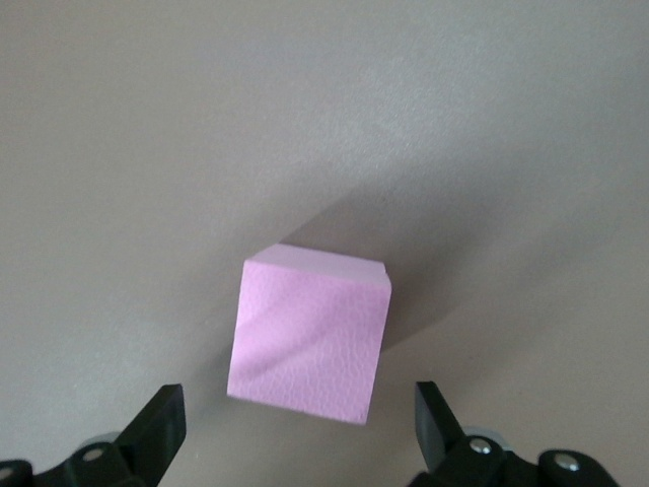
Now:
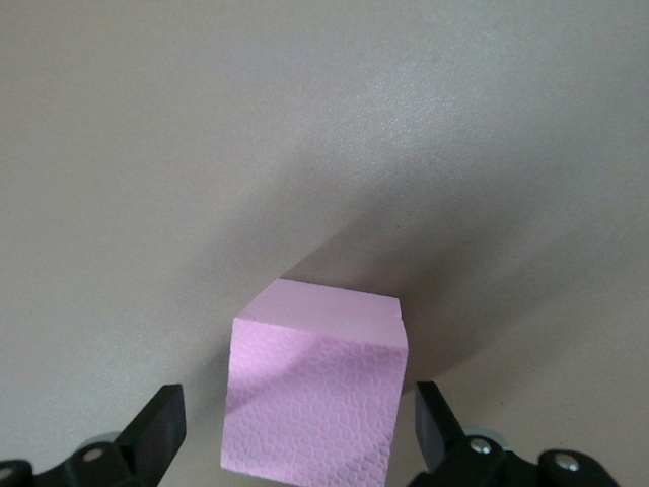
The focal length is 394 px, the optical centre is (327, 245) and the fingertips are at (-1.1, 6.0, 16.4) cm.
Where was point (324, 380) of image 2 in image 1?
[320, 315]
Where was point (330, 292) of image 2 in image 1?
[324, 254]
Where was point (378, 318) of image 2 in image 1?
[367, 270]
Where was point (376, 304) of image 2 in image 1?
[364, 264]
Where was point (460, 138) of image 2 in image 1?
[440, 124]
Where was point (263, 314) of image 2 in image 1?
[268, 260]
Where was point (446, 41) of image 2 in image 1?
[429, 40]
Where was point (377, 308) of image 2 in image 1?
[365, 266]
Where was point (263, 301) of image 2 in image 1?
[266, 254]
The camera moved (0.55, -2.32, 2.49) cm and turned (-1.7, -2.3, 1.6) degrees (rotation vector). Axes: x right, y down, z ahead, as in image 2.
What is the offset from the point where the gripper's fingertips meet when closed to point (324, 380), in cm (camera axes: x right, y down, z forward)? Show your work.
In image 1: (320, 315)
Lens distortion: small
Without the rotation = (320, 315) rotated by (1.7, 2.3, -1.6) degrees = (338, 303)
Parallax in y = 303 - 380 = -77 px
Pixels from centre = 303 - 245 = 58 px
Depth = (focal length * move down - pixels from centre * move ahead) / parallax = (394 * (-2.32) - 58 * 2.49) / (-77) = (-914.08 - 144.42) / (-77) = -1058.5 / (-77) = 13.7 cm
Right of the camera = (x - centre x) * depth / focal length = (324 - 327) * 13.7 / 394 = -0.1 cm
Down from the camera = (y - centre y) * depth / focal length = (380 - 245) * 13.7 / 394 = 4.7 cm
Offset = (right, down, depth) - fingertips = (-0.1, 4.7, 13.7) - (-1.1, 6.0, 16.4) = (1.0, -1.3, -2.7) cm
Between the fingers? maybe
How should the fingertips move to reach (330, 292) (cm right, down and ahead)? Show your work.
In image 1: (324, 254)
Lens distortion: small
Without the rotation = (324, 254) rotated by (1.7, 2.3, -1.6) degrees = (340, 242)
Parallax in y = 242 - 292 = -50 px
Pixels from centre = 242 - 245 = -3 px
Depth = (focal length * move down - pixels from centre * move ahead) / parallax = (394 * (-2.32) - (-3) * 2.49) / (-50) = (-914.08 - (-7.47)) / (-50) = -906.61 / (-50) = 18.1 cm
Right of the camera = (x - centre x) * depth / focal length = (330 - 327) * 18.1 / 394 = 0.1 cm
Down from the camera = (y - centre y) * depth / focal length = (292 - 245) * 18.1 / 394 = 2.2 cm
Offset = (right, down, depth) - fingertips = (0.1, 2.2, 18.1) - (-1.1, 6.0, 16.4) = (1.2, -3.8, 1.7) cm
Between the fingers? no
